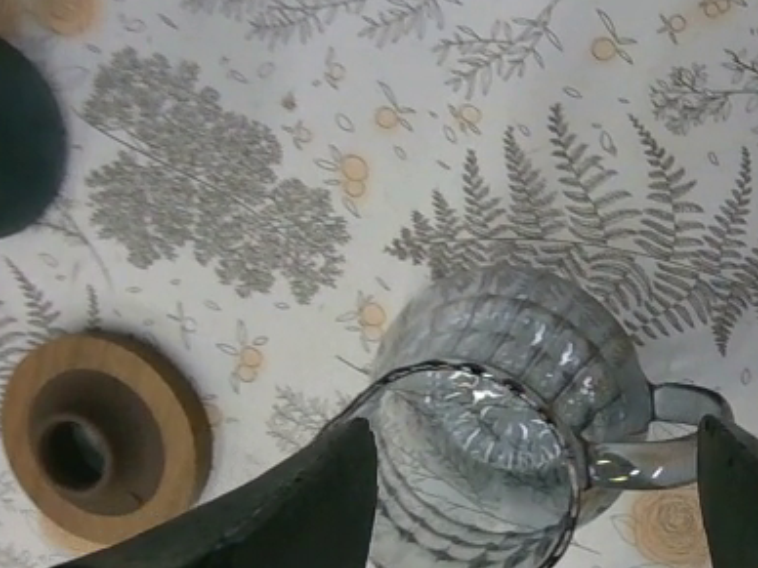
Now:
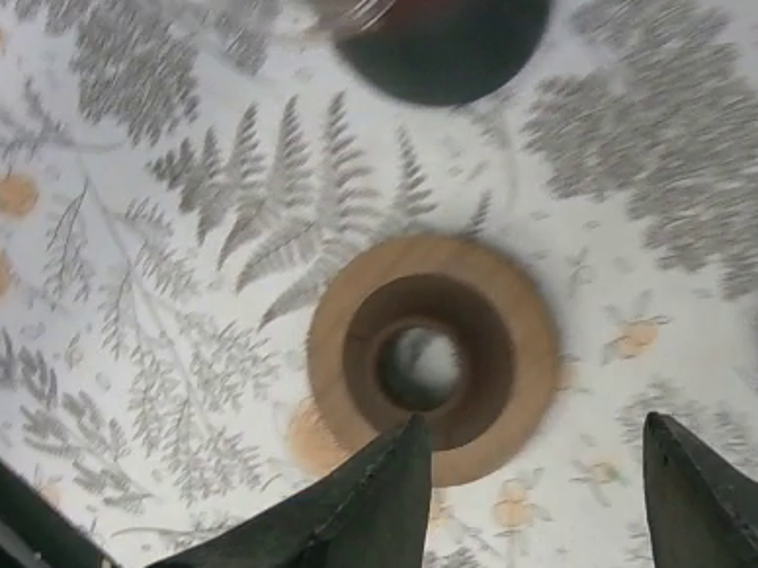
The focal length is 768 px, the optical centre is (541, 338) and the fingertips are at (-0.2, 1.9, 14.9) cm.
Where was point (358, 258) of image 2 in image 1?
[11, 379]
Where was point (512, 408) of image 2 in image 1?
[170, 457]
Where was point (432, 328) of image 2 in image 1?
[69, 419]
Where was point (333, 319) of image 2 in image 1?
[15, 432]
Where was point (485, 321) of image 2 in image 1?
[118, 394]
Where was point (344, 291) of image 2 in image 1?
[14, 408]
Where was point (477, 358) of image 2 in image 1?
[111, 430]
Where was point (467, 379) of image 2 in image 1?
[108, 450]
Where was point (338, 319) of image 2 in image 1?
[19, 431]
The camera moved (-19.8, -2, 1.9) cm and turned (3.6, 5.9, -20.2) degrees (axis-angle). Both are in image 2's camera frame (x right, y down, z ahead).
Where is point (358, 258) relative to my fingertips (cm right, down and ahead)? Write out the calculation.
In image 1: (11, 379)
Lens distortion: small
Without the rotation = (11, 379) rotated by (-3.6, -5.9, 20.2) degrees = (-100, 217)
Parallax in x = -100 − 358 = -458 px
Pixels from centre = -100 − 541 = -641 px
Depth = (focal length × move right − pixels from centre × move ahead) / parallax = (768 × (-19.8) − (-641) × 1.9) / (-458) = (-15206.4 − (-1217.9)) / (-458) = -13988.5 / (-458) = 30.5 cm
Right of the camera = (x − centre x) × depth / focal length = (358 − 541) × 30.5 / 768 = -7.3 cm
Down from the camera = (y − centre y) × depth / focal length = (258 − 338) × 30.5 / 768 = -3.2 cm
From the fingertips = (right, down, depth) − fingertips = (-7.3, -3.2, 30.5) − (-0.2, 1.9, 14.9) = (-7.1, -5.1, 15.6) cm
Is that point where the fingertips would close? no
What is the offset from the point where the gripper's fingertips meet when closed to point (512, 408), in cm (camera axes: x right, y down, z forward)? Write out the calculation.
In image 1: (170, 457)
Lens distortion: small
Without the rotation = (170, 457) rotated by (-3.6, -5.9, 20.2) degrees = (37, 355)
Parallax in x = 37 − 512 = -475 px
Pixels from centre = 37 − 541 = -504 px
Depth = (focal length × move right − pixels from centre × move ahead) / parallax = (768 × (-19.8) − (-504) × 1.9) / (-475) = (-15206.4 − (-957.6)) / (-475) = -14248.8 / (-475) = 30.0 cm
Right of the camera = (x − centre x) × depth / focal length = (512 − 541) × 30.0 / 768 = -1.1 cm
Down from the camera = (y − centre y) × depth / focal length = (408 − 338) × 30.0 / 768 = 2.7 cm
From the fingertips = (right, down, depth) − fingertips = (-1.1, 2.7, 30.0) − (-0.2, 1.9, 14.9) = (-0.9, 0.8, 15.1) cm
Is that point where the fingertips would close? no
